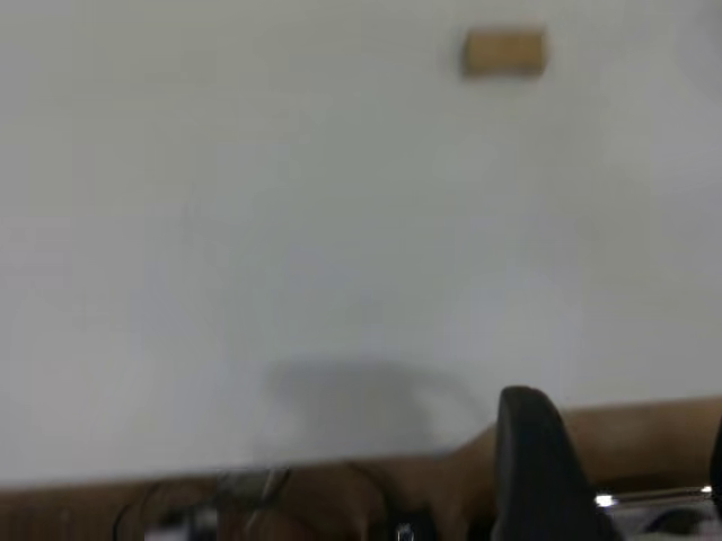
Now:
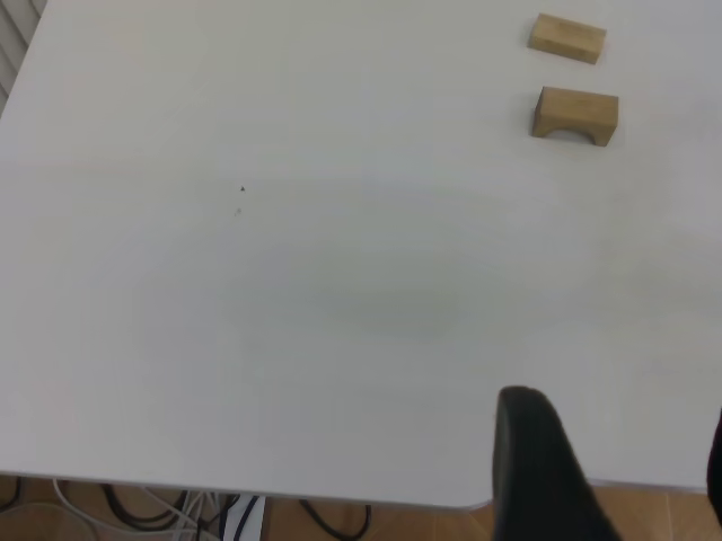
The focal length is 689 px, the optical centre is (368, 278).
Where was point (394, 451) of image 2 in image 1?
[381, 419]
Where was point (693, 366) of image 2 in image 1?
[637, 296]
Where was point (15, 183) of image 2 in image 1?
out of view
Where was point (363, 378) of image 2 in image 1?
[344, 358]
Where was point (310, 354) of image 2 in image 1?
[293, 344]
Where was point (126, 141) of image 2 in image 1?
[65, 151]
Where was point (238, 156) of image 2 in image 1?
[180, 148]
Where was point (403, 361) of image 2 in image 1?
[377, 336]
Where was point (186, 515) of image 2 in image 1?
hidden
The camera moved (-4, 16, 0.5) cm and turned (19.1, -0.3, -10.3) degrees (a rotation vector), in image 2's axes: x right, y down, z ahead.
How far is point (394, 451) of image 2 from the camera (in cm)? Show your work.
Match in image 1: (381, 419)
Lens distortion: small
Without the rotation = (381, 419) rotated by (-19.1, 0.3, 10.3) degrees = (335, 686)
Disparity in y = 686 - 451 = 235 px
Pixels from centre = 686 - 278 = 408 px
Depth = (focal length * move down - pixels from centre * move ahead) / disparity = (689 * 16 - 408 * 0.5) / 235 = (11024 - 204) / 235 = 10820 / 235 = 46.0 cm
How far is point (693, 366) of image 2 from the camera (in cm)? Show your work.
Match in image 1: (637, 296)
Lens distortion: small
Without the rotation = (637, 296) rotated by (-19.1, 0.3, 10.3) degrees = (633, 590)
Disparity in y = 590 - 366 = 224 px
Pixels from centre = 590 - 278 = 312 px
Depth = (focal length * move down - pixels from centre * move ahead) / disparity = (689 * 16 - 312 * 0.5) / 224 = (11024 - 156) / 224 = 10868 / 224 = 48.5 cm
